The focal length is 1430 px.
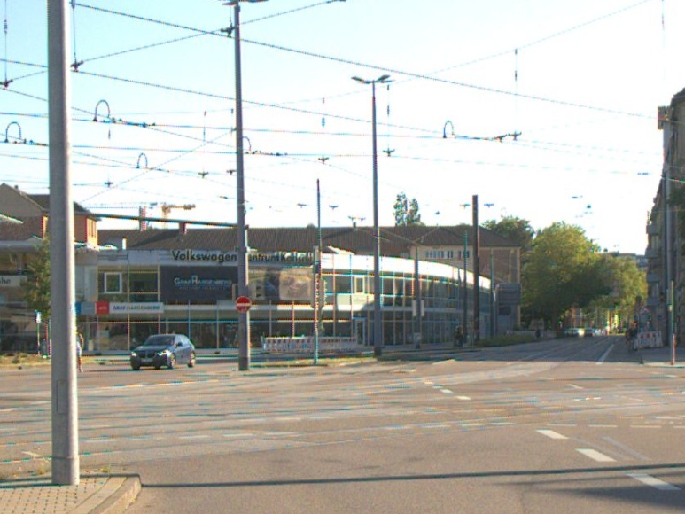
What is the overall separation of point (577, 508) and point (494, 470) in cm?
335

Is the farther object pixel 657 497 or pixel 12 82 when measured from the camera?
pixel 12 82

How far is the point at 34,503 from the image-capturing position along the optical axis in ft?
39.1

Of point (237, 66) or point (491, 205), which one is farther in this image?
point (237, 66)

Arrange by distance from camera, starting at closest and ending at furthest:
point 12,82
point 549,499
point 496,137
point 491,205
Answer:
1. point 549,499
2. point 12,82
3. point 496,137
4. point 491,205

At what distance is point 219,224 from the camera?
55.2 metres

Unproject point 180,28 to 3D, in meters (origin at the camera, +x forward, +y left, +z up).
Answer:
(19.52, 2.19, 2.93)

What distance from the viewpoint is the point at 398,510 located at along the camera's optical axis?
12.9m

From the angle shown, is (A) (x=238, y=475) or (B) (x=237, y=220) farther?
(B) (x=237, y=220)

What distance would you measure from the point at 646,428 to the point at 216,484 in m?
10.2

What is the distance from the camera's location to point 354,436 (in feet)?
68.6

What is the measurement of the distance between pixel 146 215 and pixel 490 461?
3998cm

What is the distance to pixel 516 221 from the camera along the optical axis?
5645 centimetres

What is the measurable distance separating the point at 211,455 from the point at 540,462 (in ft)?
13.5

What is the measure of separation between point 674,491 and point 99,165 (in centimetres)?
2163

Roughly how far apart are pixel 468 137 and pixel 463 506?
18105mm

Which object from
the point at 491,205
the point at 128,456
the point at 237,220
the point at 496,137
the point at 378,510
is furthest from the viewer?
the point at 237,220

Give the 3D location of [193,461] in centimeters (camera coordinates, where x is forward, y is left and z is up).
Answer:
(1717, 180, -236)

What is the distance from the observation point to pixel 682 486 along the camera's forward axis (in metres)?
15.2

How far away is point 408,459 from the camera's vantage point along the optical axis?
17776mm

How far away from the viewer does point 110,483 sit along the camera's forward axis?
13597 millimetres

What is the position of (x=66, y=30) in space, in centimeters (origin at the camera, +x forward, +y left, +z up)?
(1362, 261, 204)

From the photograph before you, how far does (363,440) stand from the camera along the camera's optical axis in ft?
66.2
